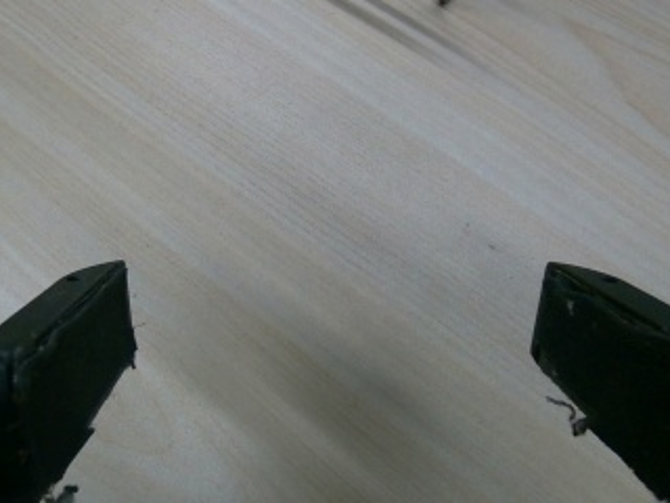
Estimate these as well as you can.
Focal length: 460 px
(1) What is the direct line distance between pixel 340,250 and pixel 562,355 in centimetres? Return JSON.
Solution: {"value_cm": 7}
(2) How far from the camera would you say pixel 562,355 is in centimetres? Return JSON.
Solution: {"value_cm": 9}
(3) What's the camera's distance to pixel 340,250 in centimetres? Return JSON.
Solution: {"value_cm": 15}
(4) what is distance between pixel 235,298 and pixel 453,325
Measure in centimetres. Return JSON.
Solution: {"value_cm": 7}
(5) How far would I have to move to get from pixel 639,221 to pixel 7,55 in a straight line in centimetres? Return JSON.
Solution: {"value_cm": 23}
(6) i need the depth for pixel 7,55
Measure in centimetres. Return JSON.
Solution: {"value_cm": 16}
